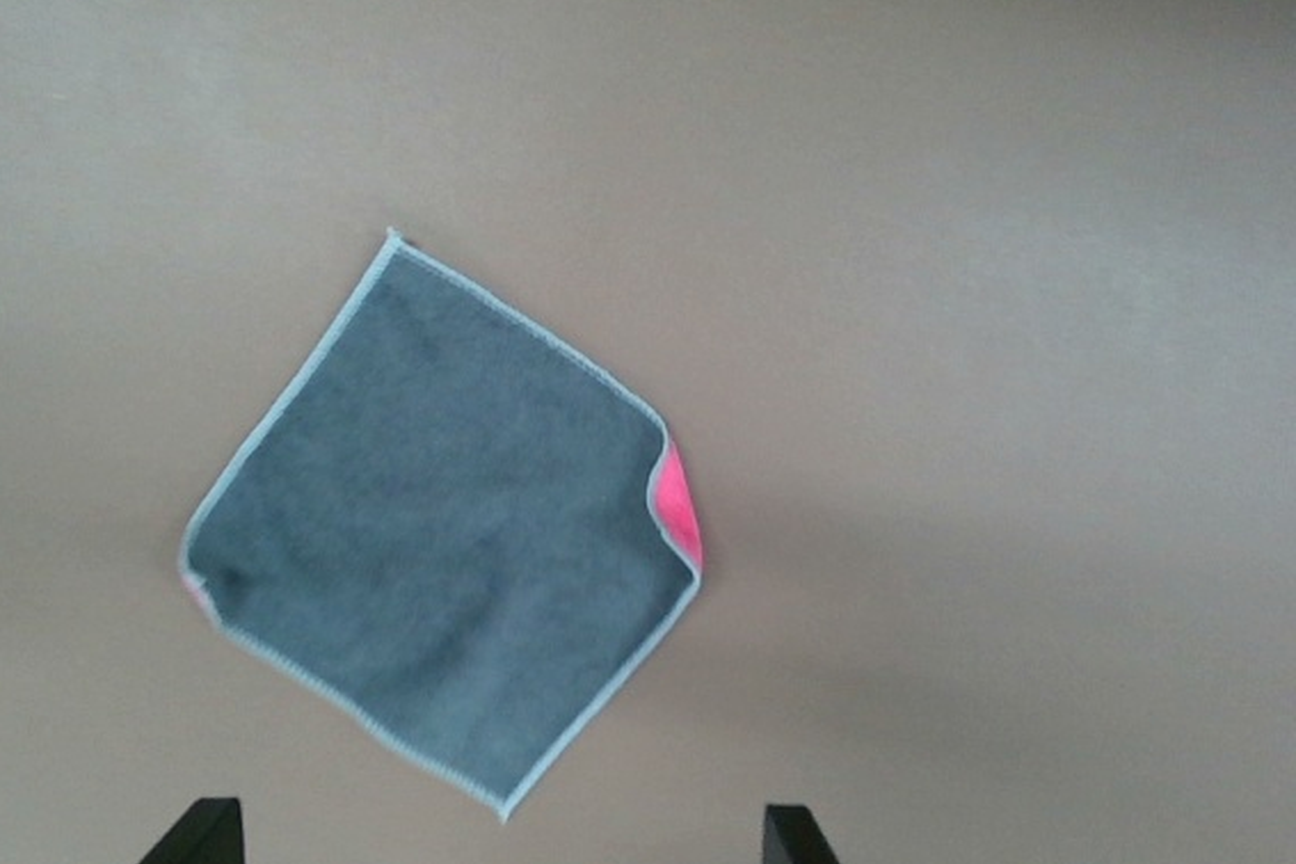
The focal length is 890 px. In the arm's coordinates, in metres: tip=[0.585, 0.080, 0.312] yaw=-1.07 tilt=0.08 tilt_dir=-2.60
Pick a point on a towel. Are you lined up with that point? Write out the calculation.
Towel: at (451, 536)
Going straight down, the gripper lands at: (541, 495)
Gap right in the picture ~ -0.048 m
Gap up in the picture ~ -0.021 m
Picture right, in the arm's axes = (cos(yaw), sin(yaw)) = (cos(-1.07), sin(-1.07)) = (0.480, -0.877)
Picture up, in the arm's axes = (-sin(yaw), cos(yaw)) = (0.877, 0.480)
Move = gap right * picture right + gap up * picture up = -0.048 * (0.480, -0.877) + (-0.021) * (0.877, 0.480) = (-0.041, 0.032) m
Target = tip + move = (0.585, 0.080) + (-0.041, 0.032) = (0.544, 0.112) m
Length of the move = sqrt((-0.041)**2 + 0.032**2) = 0.052 m
Lined up (within 0.02 m)? 0.052 >= 0.02, so no
